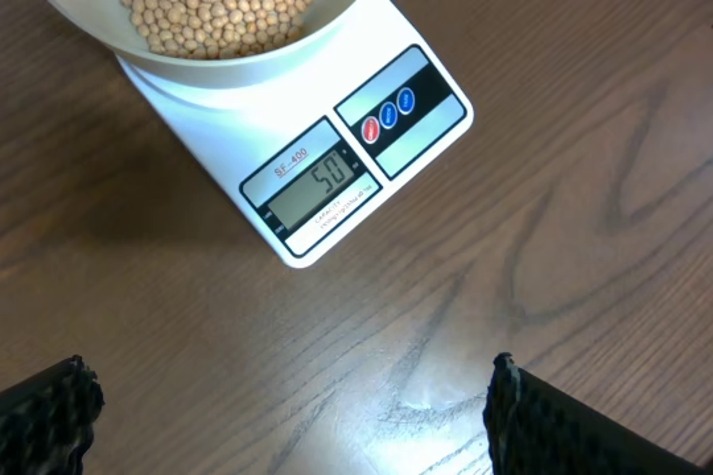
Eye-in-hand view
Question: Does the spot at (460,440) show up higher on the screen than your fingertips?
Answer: nope

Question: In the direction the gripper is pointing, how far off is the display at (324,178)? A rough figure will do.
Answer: 17 centimeters

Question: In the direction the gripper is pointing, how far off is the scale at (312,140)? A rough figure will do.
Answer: 18 centimeters

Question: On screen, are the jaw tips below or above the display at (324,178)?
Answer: below

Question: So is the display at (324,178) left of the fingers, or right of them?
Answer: right

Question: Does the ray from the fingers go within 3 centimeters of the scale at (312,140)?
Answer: yep

